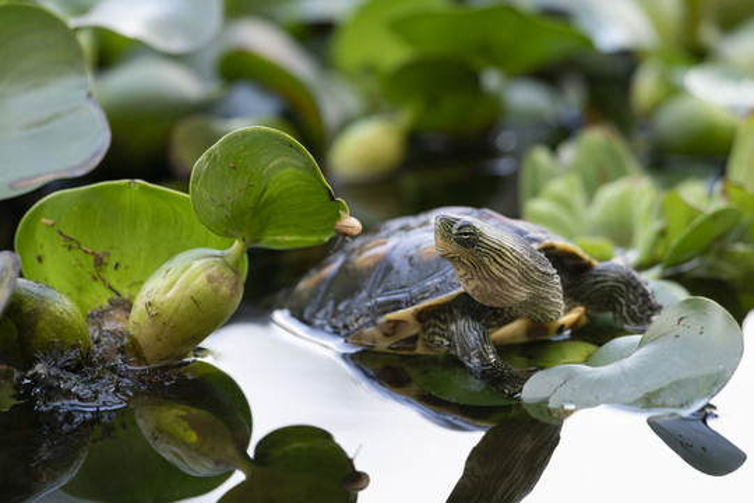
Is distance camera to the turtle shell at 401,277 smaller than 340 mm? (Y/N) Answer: N
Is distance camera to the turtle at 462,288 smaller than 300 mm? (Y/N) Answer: N
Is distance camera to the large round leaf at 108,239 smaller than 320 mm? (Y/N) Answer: N
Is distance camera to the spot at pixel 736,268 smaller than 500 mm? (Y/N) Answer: N
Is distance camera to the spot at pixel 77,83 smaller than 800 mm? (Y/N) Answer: Y
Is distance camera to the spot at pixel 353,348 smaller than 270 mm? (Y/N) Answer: N
